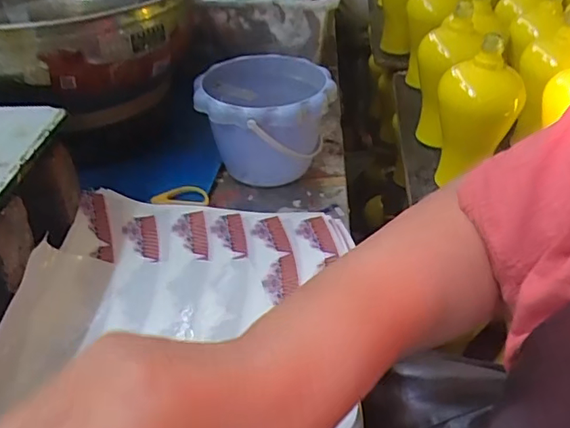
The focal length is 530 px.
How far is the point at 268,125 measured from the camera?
0.535 meters

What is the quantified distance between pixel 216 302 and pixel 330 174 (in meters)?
0.248

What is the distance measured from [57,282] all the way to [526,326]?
0.365m

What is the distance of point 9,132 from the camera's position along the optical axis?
45.3cm

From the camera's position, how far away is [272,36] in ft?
2.686

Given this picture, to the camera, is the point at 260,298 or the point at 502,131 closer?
the point at 260,298

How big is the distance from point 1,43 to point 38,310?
0.247m

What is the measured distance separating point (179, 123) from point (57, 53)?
0.183m

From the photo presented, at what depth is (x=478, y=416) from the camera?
0.413 m

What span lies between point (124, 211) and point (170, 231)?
2.07 inches

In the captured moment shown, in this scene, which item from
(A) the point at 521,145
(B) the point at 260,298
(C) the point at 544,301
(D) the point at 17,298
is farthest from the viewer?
(B) the point at 260,298

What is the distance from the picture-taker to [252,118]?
53.2 centimetres

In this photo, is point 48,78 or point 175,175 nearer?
point 48,78

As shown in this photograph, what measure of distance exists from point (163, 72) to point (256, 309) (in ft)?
0.937

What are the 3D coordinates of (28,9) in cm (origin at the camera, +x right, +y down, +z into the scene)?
(-39.6, -31.4, 81.2)

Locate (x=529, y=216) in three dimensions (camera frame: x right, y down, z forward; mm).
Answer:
(133, 1, 286)

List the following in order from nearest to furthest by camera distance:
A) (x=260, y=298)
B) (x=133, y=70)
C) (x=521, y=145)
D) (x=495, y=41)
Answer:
(x=521, y=145), (x=260, y=298), (x=133, y=70), (x=495, y=41)

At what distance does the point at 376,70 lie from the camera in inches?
54.22

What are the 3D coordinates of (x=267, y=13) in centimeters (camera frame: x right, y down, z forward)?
(-2.8, -30.8, 80.6)

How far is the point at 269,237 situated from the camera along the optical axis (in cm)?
55.2

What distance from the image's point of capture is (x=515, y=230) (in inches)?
11.55

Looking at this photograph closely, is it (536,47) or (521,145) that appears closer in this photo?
(521,145)

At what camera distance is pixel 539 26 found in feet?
2.672
